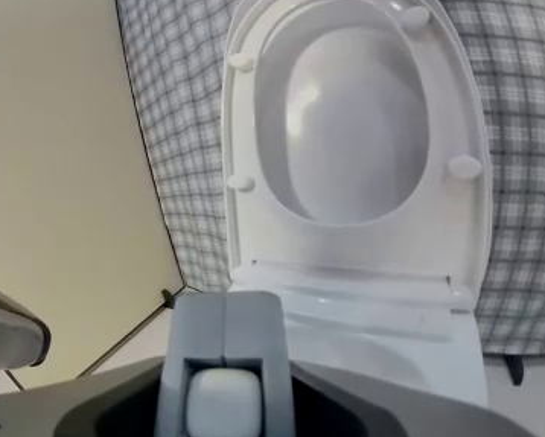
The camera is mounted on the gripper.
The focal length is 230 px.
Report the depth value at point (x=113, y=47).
By my estimate, point (x=113, y=47) is 764 mm from the camera.
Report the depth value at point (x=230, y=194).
By my estimate, point (x=230, y=194) is 381 mm from the camera.
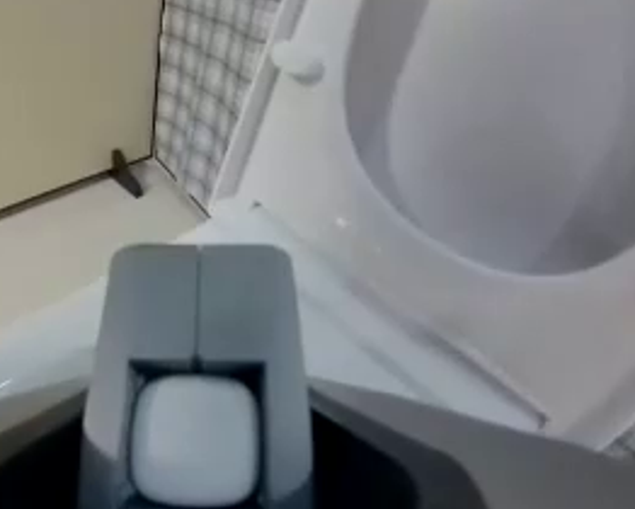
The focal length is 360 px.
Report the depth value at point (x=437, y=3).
By my estimate, point (x=437, y=3) is 251 mm from the camera.
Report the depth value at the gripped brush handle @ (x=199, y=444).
By my estimate, the gripped brush handle @ (x=199, y=444) is 71 mm from the camera.
